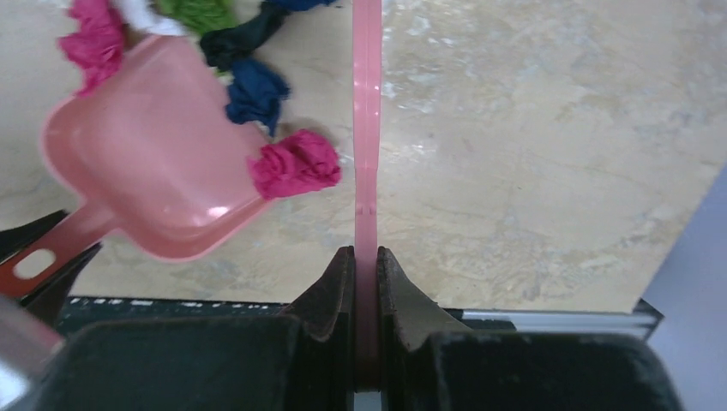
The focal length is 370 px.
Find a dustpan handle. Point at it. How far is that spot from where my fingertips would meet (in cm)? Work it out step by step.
Where the fingertips would meet: at (365, 276), depth ≈ 14.8 cm
Dustpan handle: at (79, 231), depth ≈ 26.2 cm
Ahead = object depth - fingertip depth = 26.2 - 14.8 = 11.4 cm
Right of the fingertips ≈ -20.5 cm
Down from the fingertips ≈ -1.1 cm
Distance = √(ahead² + right² + down²) = √(11.4² + (-20.5)² + (-1.1)²) = 23.5 cm
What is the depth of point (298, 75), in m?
0.283
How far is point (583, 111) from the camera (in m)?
0.329
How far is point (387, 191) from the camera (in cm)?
34.0
